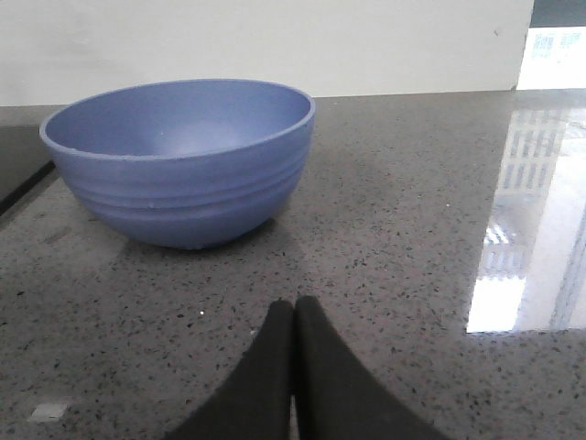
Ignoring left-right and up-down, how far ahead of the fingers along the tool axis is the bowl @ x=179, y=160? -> About 9.0 centimetres along the axis.
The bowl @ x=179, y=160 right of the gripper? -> Nope
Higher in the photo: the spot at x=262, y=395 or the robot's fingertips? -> The robot's fingertips are higher in the photo.
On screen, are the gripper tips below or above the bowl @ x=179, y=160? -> In the 2D image, the gripper tips are below the bowl @ x=179, y=160.
